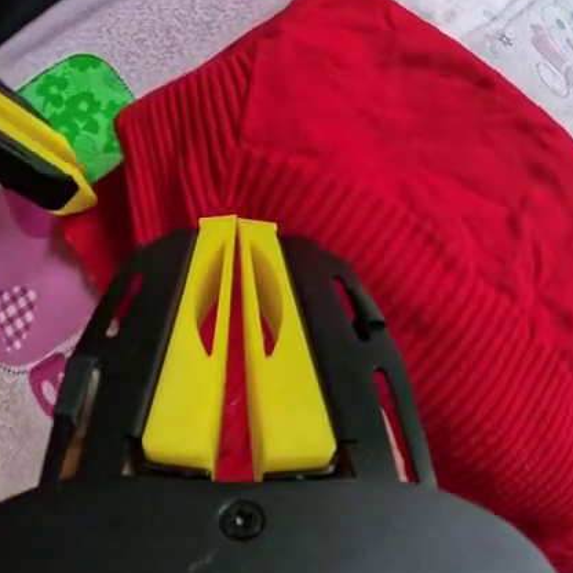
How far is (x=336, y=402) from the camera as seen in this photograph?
0.07m

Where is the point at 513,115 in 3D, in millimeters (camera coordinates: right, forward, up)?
(175, 248, 119)

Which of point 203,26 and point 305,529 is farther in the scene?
point 203,26

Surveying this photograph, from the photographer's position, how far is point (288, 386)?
2.99 inches

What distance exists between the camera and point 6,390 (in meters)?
0.24

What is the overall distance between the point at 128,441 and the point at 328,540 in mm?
37

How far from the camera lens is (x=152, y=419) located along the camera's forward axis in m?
0.07

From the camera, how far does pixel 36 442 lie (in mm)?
239

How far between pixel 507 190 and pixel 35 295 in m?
0.34

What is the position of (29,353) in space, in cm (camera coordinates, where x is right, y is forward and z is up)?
(-18.4, 24.3, -5.6)

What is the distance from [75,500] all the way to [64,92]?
1.066 feet

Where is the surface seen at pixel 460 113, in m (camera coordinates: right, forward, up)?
(0.130, 0.249, 0.118)

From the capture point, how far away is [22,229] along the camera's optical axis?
250mm

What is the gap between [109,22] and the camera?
0.26m

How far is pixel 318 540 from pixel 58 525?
0.04 meters

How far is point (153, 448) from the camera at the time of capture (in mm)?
63

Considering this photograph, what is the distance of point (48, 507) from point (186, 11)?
358 mm

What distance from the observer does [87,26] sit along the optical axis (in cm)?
26.2

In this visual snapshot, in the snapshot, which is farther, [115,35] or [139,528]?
[115,35]

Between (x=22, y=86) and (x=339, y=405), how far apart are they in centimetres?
34.9
